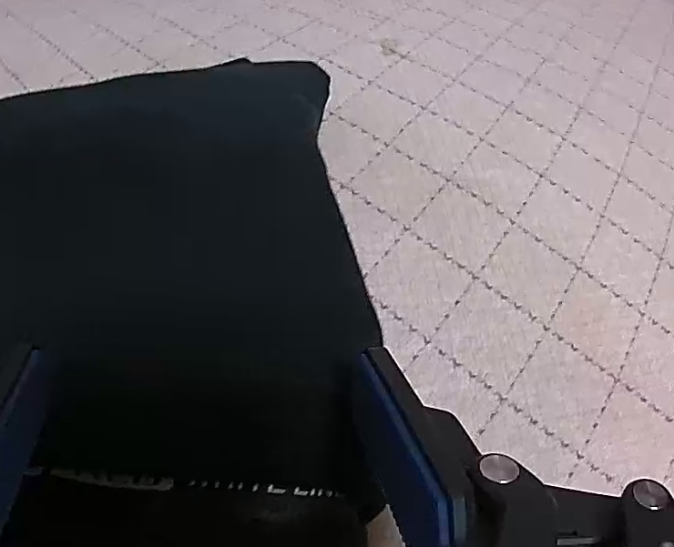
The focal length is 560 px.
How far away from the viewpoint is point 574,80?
0.31 metres

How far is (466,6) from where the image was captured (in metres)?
0.36

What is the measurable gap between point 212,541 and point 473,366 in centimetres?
10.9

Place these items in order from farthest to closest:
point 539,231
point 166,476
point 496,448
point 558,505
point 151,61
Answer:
point 151,61, point 539,231, point 496,448, point 166,476, point 558,505

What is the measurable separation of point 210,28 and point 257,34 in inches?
1.25

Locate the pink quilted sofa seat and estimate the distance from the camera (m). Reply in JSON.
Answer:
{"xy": [571, 217], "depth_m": 0.237}

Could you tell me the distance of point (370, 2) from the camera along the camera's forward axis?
0.36 m

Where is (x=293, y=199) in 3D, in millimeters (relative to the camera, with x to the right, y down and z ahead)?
(-13, -22, 169)

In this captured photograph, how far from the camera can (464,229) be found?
0.23 metres

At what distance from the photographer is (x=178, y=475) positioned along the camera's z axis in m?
0.12

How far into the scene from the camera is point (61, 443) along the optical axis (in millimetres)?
116

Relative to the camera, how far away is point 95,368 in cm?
12.6

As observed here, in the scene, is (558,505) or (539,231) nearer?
(558,505)

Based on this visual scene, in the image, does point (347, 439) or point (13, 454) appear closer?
point (13, 454)

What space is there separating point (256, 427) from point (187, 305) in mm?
38

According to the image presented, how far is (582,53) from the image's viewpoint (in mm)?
333

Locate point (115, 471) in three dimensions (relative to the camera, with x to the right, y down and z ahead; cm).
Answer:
(-4.9, 4.8, 11.7)

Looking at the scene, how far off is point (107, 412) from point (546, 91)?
283mm
